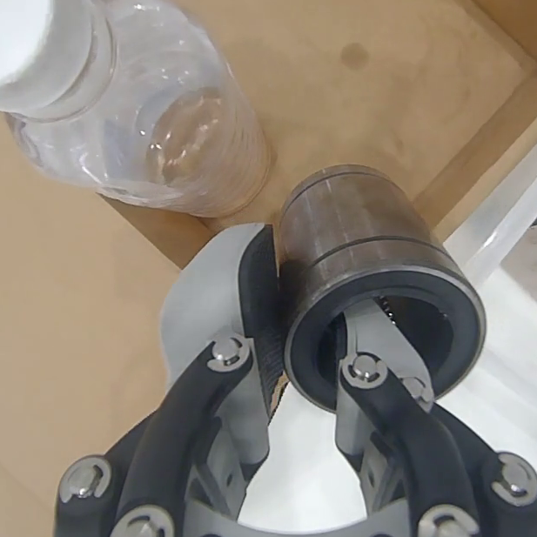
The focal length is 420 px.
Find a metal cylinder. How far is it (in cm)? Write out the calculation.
Pixel: (357, 240)
Edges: (284, 290), (466, 280)
Size in pixels = √((466 − 284)² + (290 − 280)²) = 182 px
True size ≈ 5.0 cm
Depth = focal length × true size / size in pixels = 420 × 5.0 / 182 = 11.5 cm
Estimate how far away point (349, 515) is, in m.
0.26
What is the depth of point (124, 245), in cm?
19.3
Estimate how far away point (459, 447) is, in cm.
8.0
